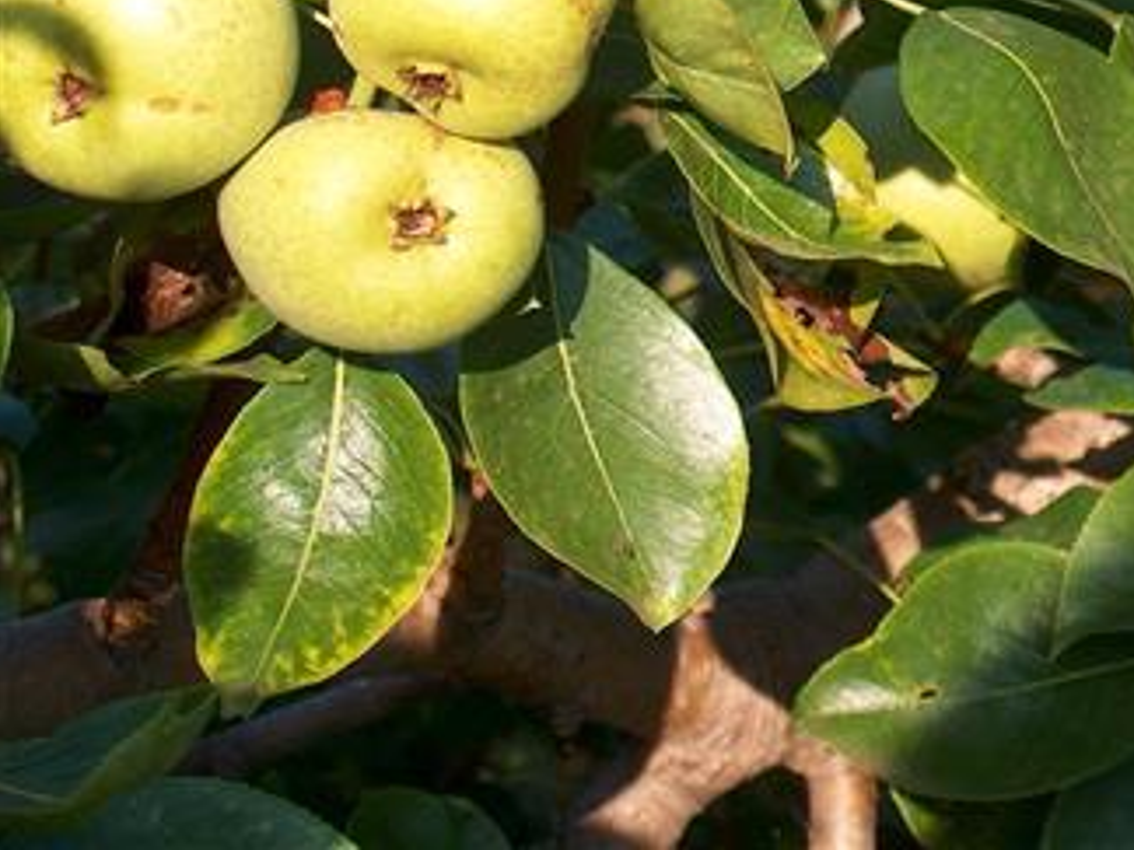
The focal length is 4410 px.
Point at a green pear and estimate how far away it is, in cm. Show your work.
Location: (383, 229)
Edges: (218, 218), (540, 236)
Apparent size = √((540 - 218)² + (236 - 218)²) = 323 px
Real size ≈ 5.0 cm
Distance from the camera = focal length · real size / apparent size = 4410 · 5.0 / 323 = 68.3 cm
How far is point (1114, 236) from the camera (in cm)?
72.5
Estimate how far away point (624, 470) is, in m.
0.730
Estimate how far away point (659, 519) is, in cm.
72.7
